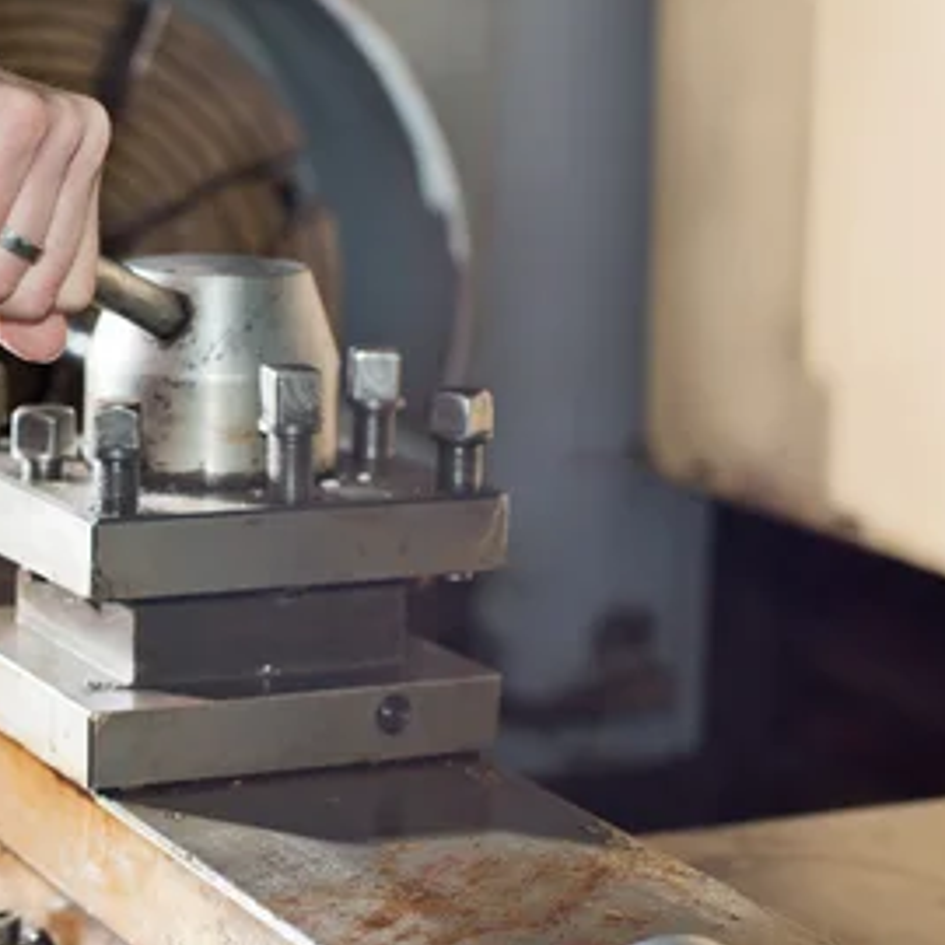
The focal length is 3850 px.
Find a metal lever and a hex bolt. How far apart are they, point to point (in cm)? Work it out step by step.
Metal lever: pixel (106, 271), depth: about 153.3 cm
Hex bolt: pixel (292, 428), depth: about 151.9 cm
Offset across the image: about 9.6 cm
Depth offset = 153.3 - 151.9 = 1.4 cm
Total distance = sqrt(offset across the image^2 + depth offset^2) = sqrt(9.6^2 + 1.4^2) = 9.7 cm
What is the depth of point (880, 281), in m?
2.193
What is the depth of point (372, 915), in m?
1.396
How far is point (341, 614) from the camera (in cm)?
155.5
